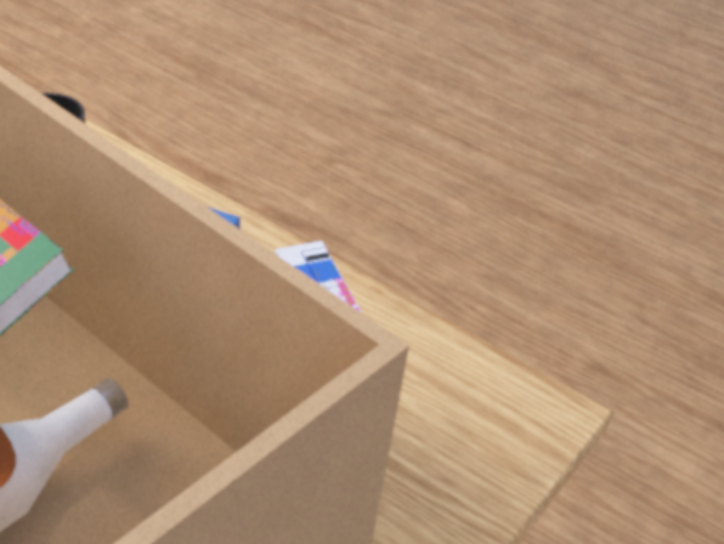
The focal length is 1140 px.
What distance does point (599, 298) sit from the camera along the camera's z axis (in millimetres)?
2309

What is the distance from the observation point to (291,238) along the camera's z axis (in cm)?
114.1

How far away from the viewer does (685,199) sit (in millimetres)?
2591

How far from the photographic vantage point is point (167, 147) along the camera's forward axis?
254.1cm

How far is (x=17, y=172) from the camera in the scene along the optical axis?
0.962 m

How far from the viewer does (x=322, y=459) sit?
719 millimetres

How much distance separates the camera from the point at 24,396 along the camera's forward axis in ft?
3.103

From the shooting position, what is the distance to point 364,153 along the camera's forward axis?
2.598 m

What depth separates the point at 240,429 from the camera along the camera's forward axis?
0.905m
